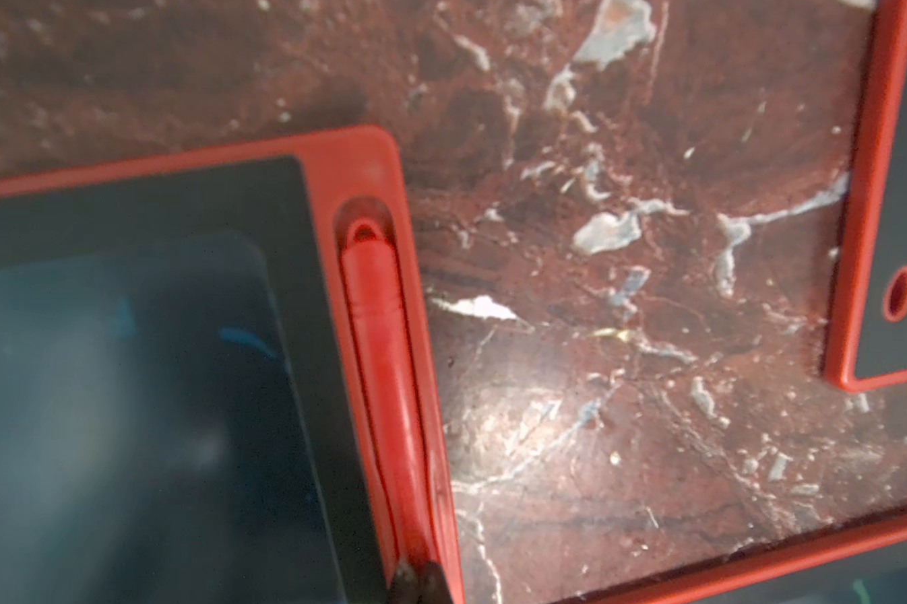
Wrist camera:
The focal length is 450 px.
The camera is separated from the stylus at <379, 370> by 8 cm.
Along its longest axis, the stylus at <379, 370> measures 7 cm.
